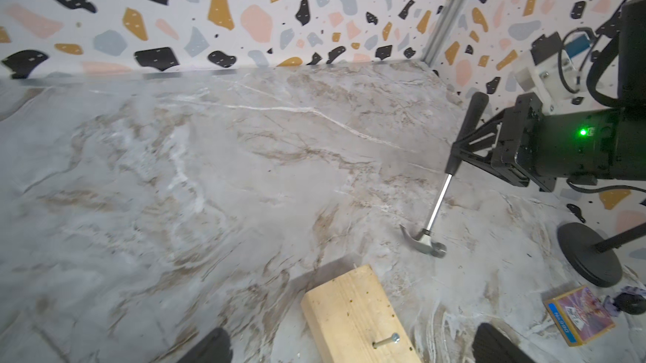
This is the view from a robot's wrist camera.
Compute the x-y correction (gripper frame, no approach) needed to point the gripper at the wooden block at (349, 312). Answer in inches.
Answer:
0.1 to the left, 4.8 down
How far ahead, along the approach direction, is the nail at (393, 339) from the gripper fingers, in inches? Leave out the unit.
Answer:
3.8
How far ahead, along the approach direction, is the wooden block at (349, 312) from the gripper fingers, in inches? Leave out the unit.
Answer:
4.4
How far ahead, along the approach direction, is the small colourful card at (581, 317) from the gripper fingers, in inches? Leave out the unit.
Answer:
7.2
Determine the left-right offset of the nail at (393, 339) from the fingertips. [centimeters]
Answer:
4.2 to the right
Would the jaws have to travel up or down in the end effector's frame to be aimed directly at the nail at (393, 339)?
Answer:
down
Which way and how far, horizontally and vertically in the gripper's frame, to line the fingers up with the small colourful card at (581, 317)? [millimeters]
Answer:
332 to the right, 217 down
